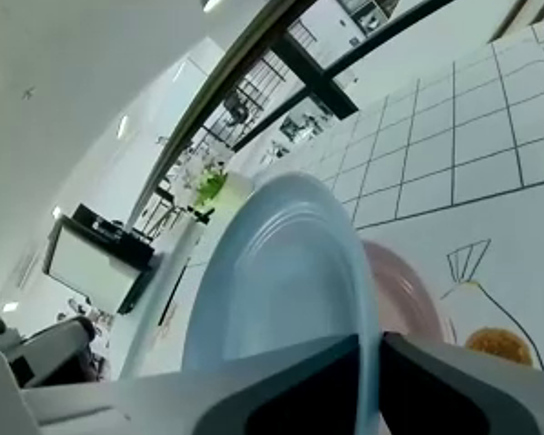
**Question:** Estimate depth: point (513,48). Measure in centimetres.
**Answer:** 23.0

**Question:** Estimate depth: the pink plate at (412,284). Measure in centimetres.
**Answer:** 20.9

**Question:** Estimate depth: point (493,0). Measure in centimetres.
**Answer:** 104.8

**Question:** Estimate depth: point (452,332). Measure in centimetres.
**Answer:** 16.4

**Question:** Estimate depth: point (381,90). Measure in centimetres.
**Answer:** 208.8

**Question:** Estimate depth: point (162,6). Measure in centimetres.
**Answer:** 411.5

